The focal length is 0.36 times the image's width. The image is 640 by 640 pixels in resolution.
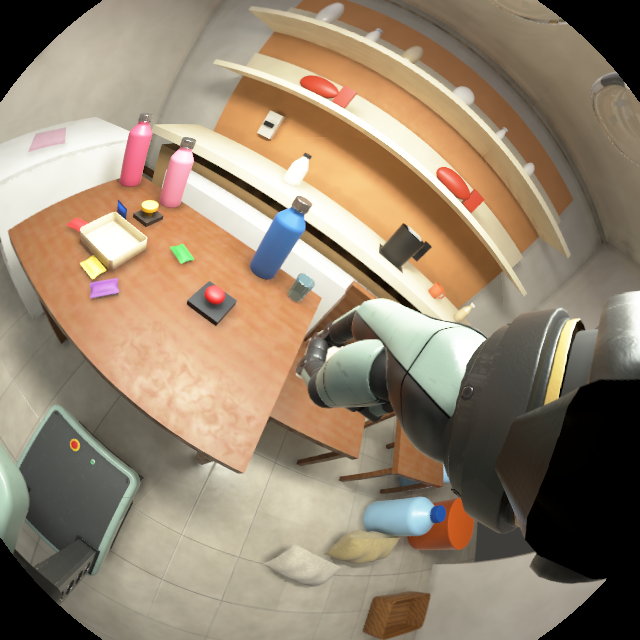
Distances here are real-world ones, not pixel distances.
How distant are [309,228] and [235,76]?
5.697ft

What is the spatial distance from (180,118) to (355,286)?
254.5 cm

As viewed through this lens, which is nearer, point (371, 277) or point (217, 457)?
point (217, 457)

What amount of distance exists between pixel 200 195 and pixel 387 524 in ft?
7.37

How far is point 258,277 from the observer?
823mm

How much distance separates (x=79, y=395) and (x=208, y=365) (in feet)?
3.19

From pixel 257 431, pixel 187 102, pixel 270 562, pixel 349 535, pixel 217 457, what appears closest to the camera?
pixel 217 457

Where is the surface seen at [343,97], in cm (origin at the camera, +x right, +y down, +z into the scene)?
(14.2, -134.9, 95.0)

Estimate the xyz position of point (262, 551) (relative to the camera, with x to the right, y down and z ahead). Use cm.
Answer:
(-29.1, 117.3, 73.7)

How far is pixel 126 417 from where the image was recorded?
2.615 ft

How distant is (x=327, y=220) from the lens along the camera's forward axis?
1180 mm

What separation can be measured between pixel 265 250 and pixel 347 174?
49.35 inches

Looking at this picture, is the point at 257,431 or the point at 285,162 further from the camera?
the point at 285,162

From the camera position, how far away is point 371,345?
9.3 cm

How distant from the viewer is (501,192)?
1.24 metres

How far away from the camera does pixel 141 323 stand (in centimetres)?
47.2

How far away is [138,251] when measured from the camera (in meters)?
0.55

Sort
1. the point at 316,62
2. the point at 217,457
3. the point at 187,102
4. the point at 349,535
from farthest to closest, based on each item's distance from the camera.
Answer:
the point at 187,102 → the point at 316,62 → the point at 349,535 → the point at 217,457

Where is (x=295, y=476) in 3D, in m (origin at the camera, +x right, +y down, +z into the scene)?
(-0.140, 0.897, 1.123)

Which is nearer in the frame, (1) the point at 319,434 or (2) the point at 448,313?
(1) the point at 319,434

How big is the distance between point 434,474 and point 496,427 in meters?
1.46

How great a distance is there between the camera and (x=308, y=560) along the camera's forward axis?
689 mm

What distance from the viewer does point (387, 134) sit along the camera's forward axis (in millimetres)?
1230
